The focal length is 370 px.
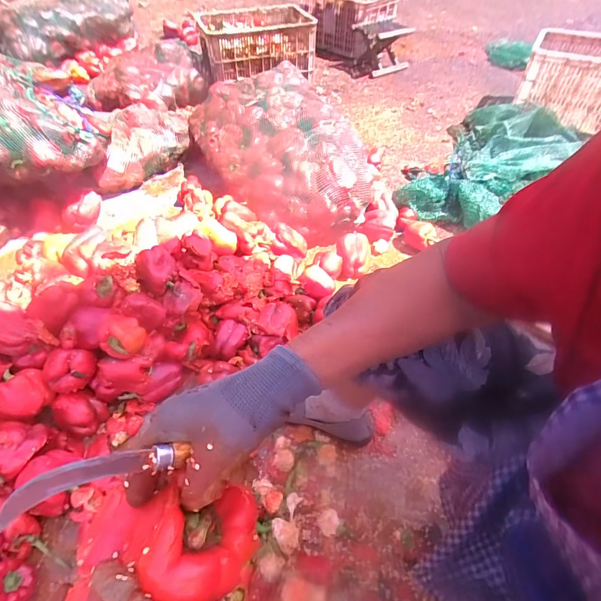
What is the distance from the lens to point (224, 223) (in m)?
1.057

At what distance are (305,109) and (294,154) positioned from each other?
23.6cm

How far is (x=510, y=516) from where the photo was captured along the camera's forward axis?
0.350 meters

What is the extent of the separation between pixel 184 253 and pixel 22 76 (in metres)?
0.729

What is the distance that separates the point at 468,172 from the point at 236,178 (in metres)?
0.793

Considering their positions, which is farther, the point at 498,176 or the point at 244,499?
the point at 498,176

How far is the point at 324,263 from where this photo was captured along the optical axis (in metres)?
1.036

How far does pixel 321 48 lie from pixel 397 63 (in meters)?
0.488

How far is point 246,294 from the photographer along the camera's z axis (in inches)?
36.01

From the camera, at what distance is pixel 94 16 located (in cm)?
202.9

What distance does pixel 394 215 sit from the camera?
1161 mm

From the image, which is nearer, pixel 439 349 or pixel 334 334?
pixel 334 334

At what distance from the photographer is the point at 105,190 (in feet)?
4.129

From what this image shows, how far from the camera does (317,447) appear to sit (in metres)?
0.759

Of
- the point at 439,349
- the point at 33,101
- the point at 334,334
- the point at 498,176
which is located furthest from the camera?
the point at 498,176

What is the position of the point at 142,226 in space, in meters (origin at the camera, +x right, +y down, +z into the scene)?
(-0.388, -0.183, 0.903)

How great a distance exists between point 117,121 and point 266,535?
4.644ft

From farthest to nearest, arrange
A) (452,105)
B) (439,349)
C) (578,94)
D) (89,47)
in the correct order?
(89,47)
(452,105)
(578,94)
(439,349)

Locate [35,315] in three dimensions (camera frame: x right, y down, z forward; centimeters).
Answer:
(-54.0, 2.9, 74.7)

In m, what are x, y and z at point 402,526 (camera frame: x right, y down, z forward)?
(0.188, 0.418, 0.690)

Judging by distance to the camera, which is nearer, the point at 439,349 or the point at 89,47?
the point at 439,349

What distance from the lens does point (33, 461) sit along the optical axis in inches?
25.82

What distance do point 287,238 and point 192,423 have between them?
2.706 feet
